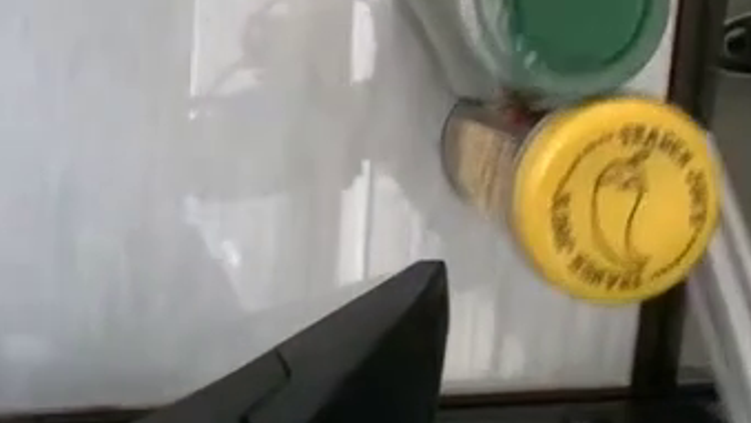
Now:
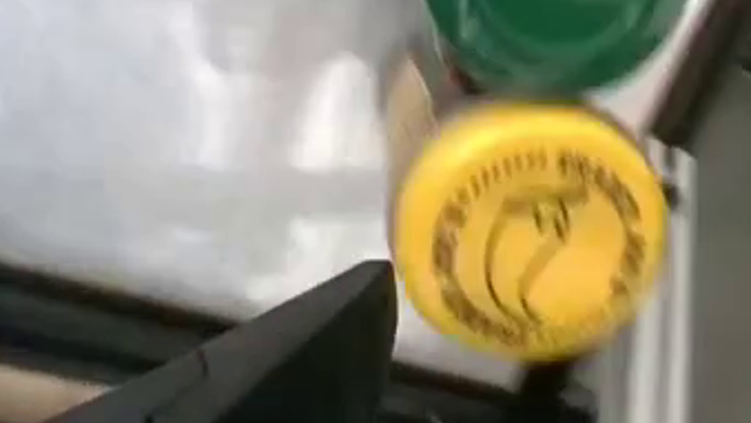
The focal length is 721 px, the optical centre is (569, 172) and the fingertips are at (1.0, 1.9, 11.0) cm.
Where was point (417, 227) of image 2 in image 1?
[535, 220]
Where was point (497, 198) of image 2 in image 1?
[588, 177]
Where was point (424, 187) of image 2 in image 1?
[531, 186]
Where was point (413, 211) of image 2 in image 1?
[527, 210]
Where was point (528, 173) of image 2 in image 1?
[603, 152]
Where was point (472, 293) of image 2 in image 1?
[590, 256]
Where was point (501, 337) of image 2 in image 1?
[619, 286]
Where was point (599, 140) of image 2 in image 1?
[645, 111]
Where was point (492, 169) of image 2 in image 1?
[577, 157]
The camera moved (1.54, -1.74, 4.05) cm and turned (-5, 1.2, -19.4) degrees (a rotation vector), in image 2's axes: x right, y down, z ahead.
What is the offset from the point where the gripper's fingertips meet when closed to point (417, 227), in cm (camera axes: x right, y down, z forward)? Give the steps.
Match in image 1: (535, 220)
Lens distortion: small
Without the rotation = (535, 220) rotated by (5, -1.2, 19.4) degrees = (517, 142)
Parallax in x = 517 − 417 = 100 px
Pixels from centre = 517 − 569 = -52 px
Depth = (focal length × move right − pixels from centre × move ahead) ÷ parallax = (721 × 1.54 − (-52) × 4.05) ÷ 100 = (1110.34 − (-210.6)) ÷ 100 = 1320.94 ÷ 100 = 13.2 cm
Right of the camera = (x − centre x) × depth ÷ focal length = (417 − 569) × 13.2 ÷ 721 = -2.8 cm
Down from the camera = (y − centre y) × depth ÷ focal length = (227 − 172) × 13.2 ÷ 721 = 1.0 cm
From the fingertips = (right, down, depth) − fingertips = (-2.8, 1.0, 13.2) − (1.0, 1.9, 11.0) = (-3.8, -0.9, 2.2) cm
Between the fingers? no
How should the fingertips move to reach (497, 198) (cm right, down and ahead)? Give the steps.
Match in image 1: (588, 177)
Lens distortion: small
Without the rotation = (588, 177) rotated by (5, -1.2, 19.4) degrees = (581, 119)
Parallax in x = 581 − 497 = 84 px
Pixels from centre = 581 − 569 = 12 px
Depth = (focal length × move right − pixels from centre × move ahead) ÷ parallax = (721 × 1.54 − 12 × 4.05) ÷ 84 = (1110.34 − 48.6) ÷ 84 = 1061.74 ÷ 84 = 12.6 cm
Right of the camera = (x − centre x) × depth ÷ focal length = (497 − 569) × 12.6 ÷ 721 = -1.3 cm
Down from the camera = (y − centre y) × depth ÷ focal length = (198 − 172) × 12.6 ÷ 721 = 0.5 cm
From the fingertips = (right, down, depth) − fingertips = (-1.3, 0.5, 12.6) − (1.0, 1.9, 11.0) = (-2.3, -1.4, 1.6) cm
Between the fingers? no
